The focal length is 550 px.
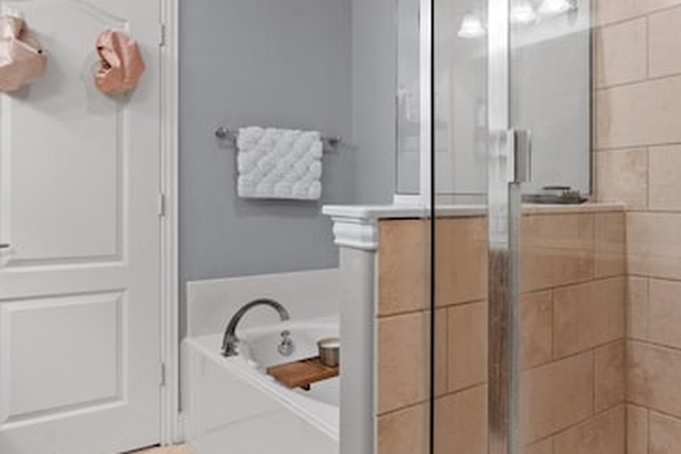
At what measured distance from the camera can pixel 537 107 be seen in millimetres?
1316

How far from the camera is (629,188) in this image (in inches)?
59.5

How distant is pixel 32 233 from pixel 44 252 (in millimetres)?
80

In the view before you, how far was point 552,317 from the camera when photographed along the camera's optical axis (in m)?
1.34

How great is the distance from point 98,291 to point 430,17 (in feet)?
5.57

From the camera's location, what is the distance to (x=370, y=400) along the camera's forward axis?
119 centimetres

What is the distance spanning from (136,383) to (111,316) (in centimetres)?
30

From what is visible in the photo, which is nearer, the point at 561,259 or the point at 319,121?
the point at 561,259

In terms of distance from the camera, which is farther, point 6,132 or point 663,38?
point 6,132

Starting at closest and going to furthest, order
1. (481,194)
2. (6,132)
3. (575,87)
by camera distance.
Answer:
(481,194) → (575,87) → (6,132)

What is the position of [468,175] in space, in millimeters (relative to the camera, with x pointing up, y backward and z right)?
(122, -1265, 305)

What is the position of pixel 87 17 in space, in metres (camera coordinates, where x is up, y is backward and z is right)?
(0.82, -2.26, -0.98)

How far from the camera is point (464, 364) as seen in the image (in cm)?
124

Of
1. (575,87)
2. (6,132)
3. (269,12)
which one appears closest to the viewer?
(575,87)

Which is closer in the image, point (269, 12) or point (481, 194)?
point (481, 194)

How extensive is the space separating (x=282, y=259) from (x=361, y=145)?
0.72 meters

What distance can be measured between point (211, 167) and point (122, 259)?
0.54 meters

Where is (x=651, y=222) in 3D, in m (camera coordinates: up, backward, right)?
(0.01, -1.49, 0.90)

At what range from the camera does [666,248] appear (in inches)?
57.9

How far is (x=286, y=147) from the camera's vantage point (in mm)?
2640

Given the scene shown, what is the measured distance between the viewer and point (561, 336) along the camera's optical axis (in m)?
1.38

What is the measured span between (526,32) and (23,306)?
2009 mm

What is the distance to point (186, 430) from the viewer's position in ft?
8.07
